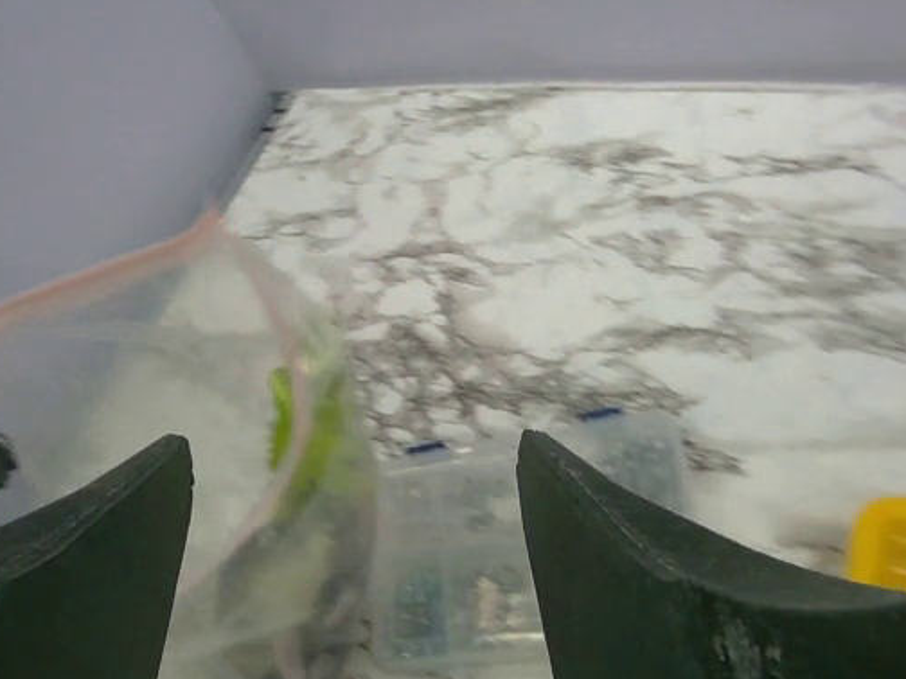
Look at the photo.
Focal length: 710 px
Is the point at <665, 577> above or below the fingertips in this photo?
below
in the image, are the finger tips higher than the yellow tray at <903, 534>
yes
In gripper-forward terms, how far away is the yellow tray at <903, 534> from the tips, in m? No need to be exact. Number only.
0.07
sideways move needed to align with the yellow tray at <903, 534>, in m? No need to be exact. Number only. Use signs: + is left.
-0.27
